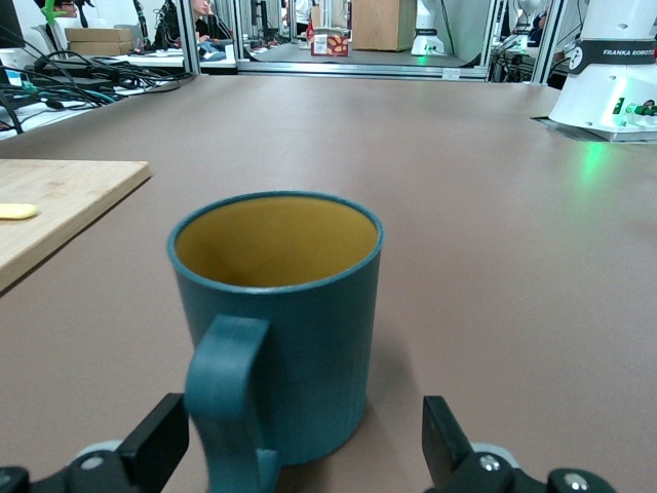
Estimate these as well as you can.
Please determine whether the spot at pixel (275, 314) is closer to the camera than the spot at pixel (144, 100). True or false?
True
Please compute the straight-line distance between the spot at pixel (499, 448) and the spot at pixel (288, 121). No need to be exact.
74 centimetres
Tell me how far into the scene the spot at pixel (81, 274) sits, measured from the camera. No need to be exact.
29 centimetres
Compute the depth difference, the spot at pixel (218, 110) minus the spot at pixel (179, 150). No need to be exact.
27 centimetres
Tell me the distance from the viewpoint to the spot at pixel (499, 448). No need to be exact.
11 centimetres
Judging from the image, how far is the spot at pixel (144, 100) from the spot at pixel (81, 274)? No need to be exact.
82 centimetres
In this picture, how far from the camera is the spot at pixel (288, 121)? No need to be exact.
77 centimetres
